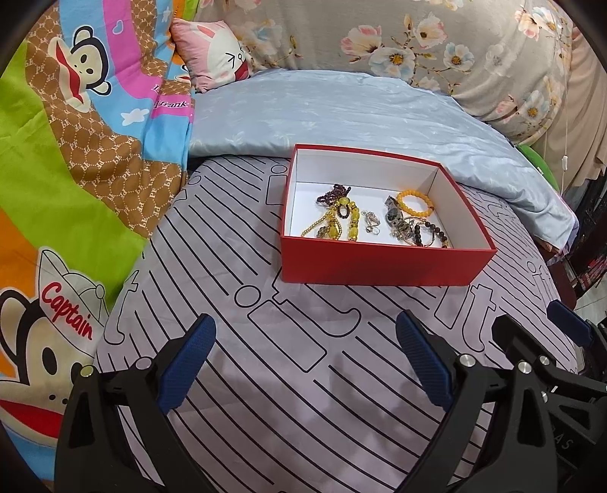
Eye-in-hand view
I'm trying to figure out if the red box near (383, 262) or the metal watch near (395, 218) is closer to the camera. Which? red box
Which is closer to the camera if you compare the light blue quilt near (342, 110) and the spot at (424, 71)? light blue quilt near (342, 110)
what depth is the pink pillow near (216, 57) at
[centimeters] Just the number. 60.3
Tell me: the spot at (258, 81) or the spot at (312, 70), which is nearer the camera? spot at (258, 81)
Depth to the spot at (157, 257), please. [centimeters] Just the number. 24.0
what depth is the spot at (136, 326) at
[centimeters] Just the number. 18.3
I want to know how far the spot at (211, 336) is from the camera. [centimeters] Just the number. 10.8
